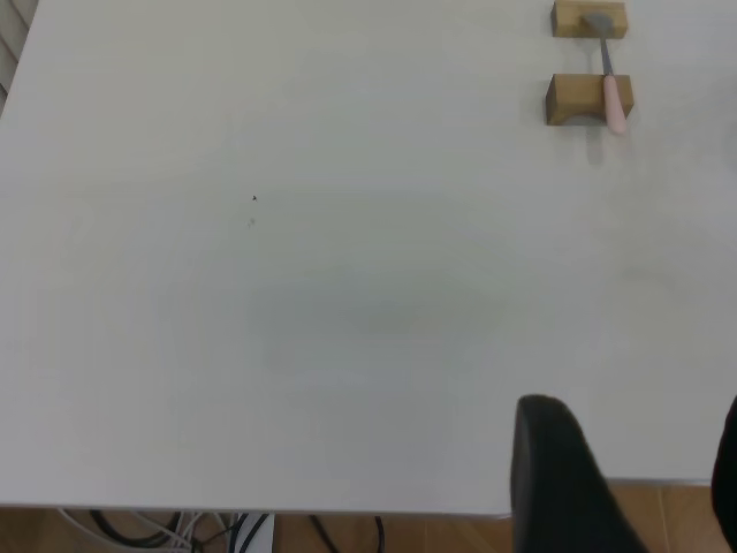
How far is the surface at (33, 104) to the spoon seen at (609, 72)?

49.3 cm

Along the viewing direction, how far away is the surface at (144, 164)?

58.0 cm

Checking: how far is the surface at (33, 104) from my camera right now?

61.0 cm

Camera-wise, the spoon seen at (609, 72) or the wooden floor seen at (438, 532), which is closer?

The spoon

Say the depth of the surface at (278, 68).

62.5 cm

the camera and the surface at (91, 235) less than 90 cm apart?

Yes

